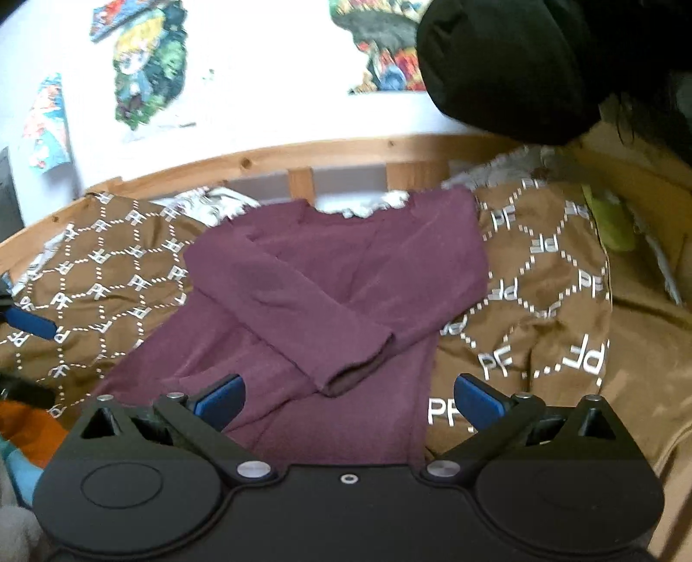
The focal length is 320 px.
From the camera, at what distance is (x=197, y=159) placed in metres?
0.640

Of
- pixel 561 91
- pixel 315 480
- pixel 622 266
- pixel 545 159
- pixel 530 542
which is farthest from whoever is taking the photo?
pixel 545 159

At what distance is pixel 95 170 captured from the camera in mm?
650

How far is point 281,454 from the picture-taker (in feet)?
0.765

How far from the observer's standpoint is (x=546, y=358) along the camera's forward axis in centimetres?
21.6

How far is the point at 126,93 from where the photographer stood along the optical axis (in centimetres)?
54.1

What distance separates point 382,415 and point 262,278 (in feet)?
0.808

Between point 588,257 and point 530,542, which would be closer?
point 530,542

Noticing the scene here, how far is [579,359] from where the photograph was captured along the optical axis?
0.195 m

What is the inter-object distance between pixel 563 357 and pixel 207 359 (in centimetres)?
34.7

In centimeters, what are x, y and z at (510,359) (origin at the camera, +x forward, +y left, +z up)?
(25.0, -13.8, -5.2)

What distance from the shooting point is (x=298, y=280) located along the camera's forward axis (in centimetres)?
39.0

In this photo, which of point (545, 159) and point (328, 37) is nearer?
point (545, 159)

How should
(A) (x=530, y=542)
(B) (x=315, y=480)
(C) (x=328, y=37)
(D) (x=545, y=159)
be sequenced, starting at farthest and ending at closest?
(C) (x=328, y=37)
(D) (x=545, y=159)
(B) (x=315, y=480)
(A) (x=530, y=542)

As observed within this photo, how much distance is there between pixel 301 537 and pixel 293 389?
25.8 centimetres

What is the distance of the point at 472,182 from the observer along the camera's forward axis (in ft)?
1.528

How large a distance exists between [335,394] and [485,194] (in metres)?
0.304

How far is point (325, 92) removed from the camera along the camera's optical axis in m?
0.554

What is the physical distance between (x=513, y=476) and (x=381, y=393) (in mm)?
225

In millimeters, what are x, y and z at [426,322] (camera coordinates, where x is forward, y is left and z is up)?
(321, -78, -24)

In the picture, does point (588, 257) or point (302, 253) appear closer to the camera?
point (588, 257)

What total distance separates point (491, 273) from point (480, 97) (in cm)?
20.5

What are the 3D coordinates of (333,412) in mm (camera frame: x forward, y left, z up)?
(263, 14, -97)
